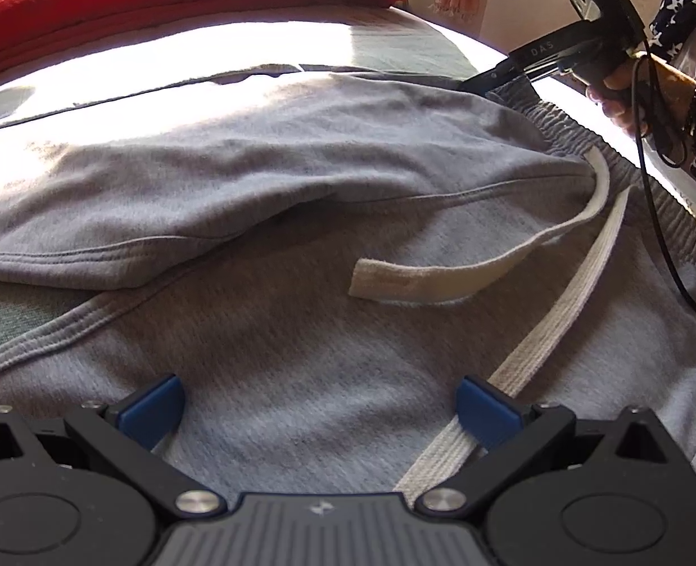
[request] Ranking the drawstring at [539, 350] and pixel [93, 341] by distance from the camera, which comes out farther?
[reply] The drawstring at [539, 350] is further away.
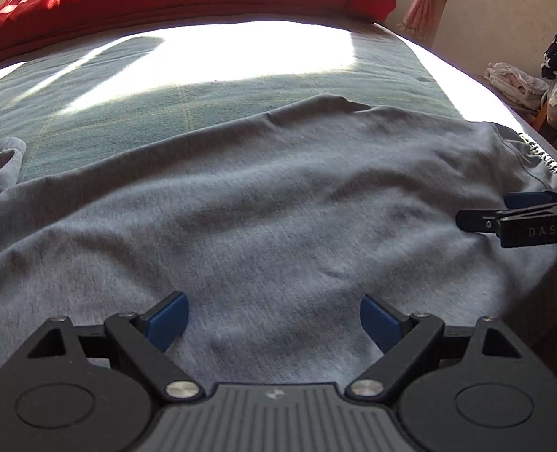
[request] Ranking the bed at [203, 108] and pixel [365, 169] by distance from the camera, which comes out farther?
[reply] The bed at [203, 108] is further away.
